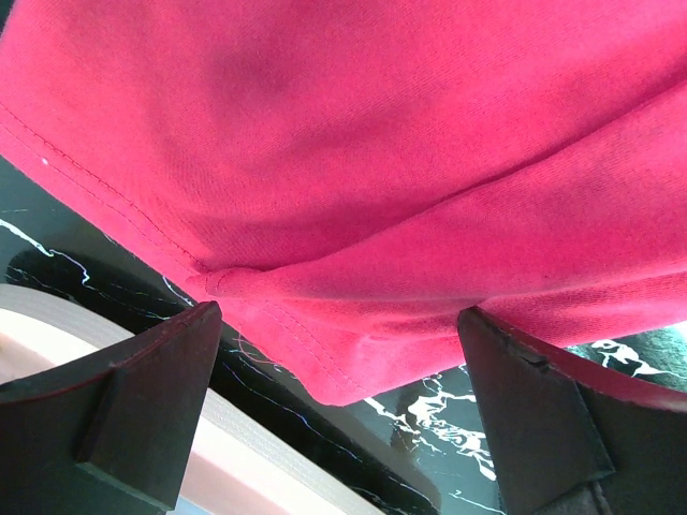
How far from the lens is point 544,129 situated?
0.100 meters

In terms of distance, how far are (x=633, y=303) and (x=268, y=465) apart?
204 mm

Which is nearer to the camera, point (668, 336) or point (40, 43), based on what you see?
point (40, 43)

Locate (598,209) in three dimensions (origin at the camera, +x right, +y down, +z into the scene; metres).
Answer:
(0.062, -0.013, 0.101)

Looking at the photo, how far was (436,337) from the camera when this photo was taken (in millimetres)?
146

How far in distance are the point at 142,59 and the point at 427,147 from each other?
81 mm

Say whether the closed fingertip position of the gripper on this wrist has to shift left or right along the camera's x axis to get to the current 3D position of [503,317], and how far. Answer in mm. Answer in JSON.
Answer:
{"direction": "right", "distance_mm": 51}

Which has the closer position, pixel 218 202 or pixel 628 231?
pixel 628 231

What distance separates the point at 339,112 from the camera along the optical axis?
10.9 cm

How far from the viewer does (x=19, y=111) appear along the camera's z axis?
0.398 feet

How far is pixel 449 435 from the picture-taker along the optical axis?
0.706ft

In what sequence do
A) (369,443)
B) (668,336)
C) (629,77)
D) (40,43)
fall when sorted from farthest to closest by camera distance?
(369,443)
(668,336)
(40,43)
(629,77)

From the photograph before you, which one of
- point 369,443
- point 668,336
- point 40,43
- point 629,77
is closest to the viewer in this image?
point 629,77

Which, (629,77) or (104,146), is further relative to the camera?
(104,146)

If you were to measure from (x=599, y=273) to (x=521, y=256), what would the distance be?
19 mm

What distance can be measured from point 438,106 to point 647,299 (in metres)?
0.078

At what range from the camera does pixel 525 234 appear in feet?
0.360

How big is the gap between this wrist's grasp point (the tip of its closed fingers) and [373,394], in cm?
4.5

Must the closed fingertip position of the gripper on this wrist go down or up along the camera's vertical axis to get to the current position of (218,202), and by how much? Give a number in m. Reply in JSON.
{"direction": "up", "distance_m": 0.038}

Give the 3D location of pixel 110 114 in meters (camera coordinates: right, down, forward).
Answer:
(-0.070, -0.044, 0.123)

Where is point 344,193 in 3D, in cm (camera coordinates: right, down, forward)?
(0.0, -2.0, 12.2)

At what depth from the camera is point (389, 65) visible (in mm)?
99

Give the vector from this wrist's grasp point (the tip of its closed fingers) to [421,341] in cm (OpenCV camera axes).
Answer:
(2.9, 1.0, 0.1)

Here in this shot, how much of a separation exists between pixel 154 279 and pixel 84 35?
112 millimetres

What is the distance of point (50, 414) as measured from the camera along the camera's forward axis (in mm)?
64

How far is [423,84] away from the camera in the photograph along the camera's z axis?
0.100 m

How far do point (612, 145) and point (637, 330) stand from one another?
0.203 feet
